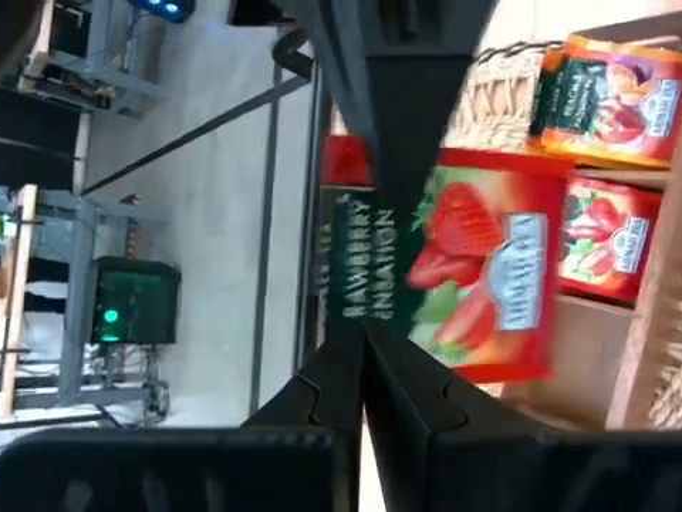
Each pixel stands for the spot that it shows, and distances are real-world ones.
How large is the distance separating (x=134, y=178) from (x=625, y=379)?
3.88 meters

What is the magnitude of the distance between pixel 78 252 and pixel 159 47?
1.84 metres

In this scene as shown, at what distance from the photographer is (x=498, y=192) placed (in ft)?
0.37

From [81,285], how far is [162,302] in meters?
0.45

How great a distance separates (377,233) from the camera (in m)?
0.11

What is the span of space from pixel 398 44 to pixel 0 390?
2822mm

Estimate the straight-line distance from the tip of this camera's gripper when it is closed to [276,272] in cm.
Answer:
198.3

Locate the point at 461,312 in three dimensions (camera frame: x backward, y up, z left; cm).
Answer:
(-11.1, -1.3, -2.9)

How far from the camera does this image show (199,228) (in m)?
2.68

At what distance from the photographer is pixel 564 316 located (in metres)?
0.32

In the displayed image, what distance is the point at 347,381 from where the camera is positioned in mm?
73

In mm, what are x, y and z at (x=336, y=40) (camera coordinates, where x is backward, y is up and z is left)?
(-105, 49, 1)

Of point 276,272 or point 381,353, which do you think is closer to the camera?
point 381,353

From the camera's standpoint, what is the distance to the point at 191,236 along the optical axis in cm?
275.3

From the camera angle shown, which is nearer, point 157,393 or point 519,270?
point 519,270

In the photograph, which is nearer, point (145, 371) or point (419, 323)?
point (419, 323)

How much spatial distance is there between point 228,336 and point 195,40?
2005 mm

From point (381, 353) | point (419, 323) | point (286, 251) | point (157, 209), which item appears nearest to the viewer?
point (381, 353)

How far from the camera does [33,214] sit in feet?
7.84

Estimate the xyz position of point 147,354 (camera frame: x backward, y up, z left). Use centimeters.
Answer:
(-296.5, -64.9, 127.6)

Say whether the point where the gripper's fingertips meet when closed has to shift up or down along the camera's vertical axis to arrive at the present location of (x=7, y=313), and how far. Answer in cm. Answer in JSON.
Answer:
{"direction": "down", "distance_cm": 27.6}

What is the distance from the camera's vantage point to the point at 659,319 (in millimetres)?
265

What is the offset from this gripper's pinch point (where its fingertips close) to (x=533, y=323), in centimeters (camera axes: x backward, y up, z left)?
(-0.7, 0.3, -4.3)

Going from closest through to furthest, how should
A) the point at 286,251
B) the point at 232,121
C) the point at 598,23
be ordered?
1. the point at 598,23
2. the point at 286,251
3. the point at 232,121

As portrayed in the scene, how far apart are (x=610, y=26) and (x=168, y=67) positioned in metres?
3.60

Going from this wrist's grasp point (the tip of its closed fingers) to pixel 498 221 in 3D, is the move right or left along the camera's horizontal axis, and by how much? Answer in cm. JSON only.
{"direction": "right", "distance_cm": 3.2}

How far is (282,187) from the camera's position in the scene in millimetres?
2111
